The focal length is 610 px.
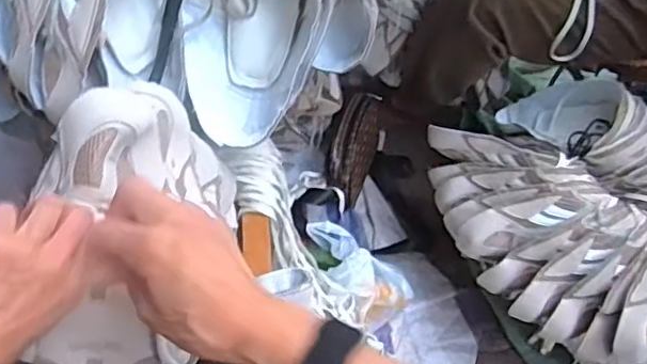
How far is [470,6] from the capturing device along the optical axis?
980 mm

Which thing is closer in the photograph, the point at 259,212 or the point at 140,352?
the point at 140,352

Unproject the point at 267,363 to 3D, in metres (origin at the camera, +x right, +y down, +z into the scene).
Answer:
(-0.030, 0.096, 0.316)

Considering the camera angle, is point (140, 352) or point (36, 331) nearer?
point (36, 331)

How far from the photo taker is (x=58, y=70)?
622mm

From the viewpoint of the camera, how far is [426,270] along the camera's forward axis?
1106mm

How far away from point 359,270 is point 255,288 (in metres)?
0.689

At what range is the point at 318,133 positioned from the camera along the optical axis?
1110 millimetres

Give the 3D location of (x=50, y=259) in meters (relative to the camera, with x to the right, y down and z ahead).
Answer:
(-0.167, 0.048, 0.365)

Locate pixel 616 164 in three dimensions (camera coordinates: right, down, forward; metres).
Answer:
(0.440, -0.024, 0.931)

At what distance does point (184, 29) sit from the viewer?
0.709m

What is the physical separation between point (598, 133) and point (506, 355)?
0.390 meters

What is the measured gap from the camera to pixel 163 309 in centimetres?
32.4

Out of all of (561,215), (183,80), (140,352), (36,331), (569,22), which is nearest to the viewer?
(36,331)

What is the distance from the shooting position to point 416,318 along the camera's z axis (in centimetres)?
105.3

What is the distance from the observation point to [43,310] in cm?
36.0

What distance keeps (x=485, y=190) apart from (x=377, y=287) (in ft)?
0.774

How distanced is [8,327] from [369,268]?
0.725 metres

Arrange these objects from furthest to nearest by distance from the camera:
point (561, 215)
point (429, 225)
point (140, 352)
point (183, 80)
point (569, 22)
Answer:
point (429, 225)
point (569, 22)
point (561, 215)
point (183, 80)
point (140, 352)

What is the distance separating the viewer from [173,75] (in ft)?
2.354

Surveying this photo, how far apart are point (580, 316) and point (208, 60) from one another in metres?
0.610

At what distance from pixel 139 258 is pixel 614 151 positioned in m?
0.814
